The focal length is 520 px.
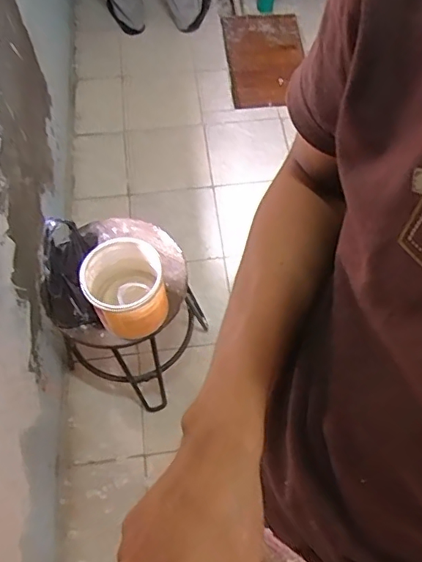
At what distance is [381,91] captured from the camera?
242 mm

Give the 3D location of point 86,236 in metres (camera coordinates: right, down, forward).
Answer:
(-0.252, -0.091, 1.089)

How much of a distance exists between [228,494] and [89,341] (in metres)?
0.909

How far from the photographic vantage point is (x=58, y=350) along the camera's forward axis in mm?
1512

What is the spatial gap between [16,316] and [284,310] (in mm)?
1037

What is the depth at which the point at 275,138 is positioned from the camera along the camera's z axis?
2002 millimetres

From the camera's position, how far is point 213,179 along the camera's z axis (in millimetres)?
1938

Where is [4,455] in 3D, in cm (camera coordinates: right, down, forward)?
(-41.5, 35.3, 108.4)

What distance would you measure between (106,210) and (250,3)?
1.415m

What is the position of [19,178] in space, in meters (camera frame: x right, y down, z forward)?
(-0.508, -0.273, 1.433)

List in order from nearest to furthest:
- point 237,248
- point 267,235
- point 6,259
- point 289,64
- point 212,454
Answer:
point 212,454
point 267,235
point 6,259
point 237,248
point 289,64

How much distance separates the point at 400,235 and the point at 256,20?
2.412 meters

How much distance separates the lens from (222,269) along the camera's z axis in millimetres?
1729

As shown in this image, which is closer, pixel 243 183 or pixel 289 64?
pixel 243 183

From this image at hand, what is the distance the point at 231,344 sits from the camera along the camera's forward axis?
0.349 m

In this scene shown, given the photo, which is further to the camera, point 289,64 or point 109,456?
point 289,64

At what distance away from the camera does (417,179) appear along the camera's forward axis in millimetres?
231

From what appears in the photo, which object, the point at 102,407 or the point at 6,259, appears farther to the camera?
the point at 102,407

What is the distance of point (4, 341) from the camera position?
3.810 feet

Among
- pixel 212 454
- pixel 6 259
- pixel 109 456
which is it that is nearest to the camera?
pixel 212 454

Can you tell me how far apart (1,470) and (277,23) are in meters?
2.167

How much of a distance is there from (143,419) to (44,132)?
37.69 inches

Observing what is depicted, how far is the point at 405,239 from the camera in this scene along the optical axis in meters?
0.250
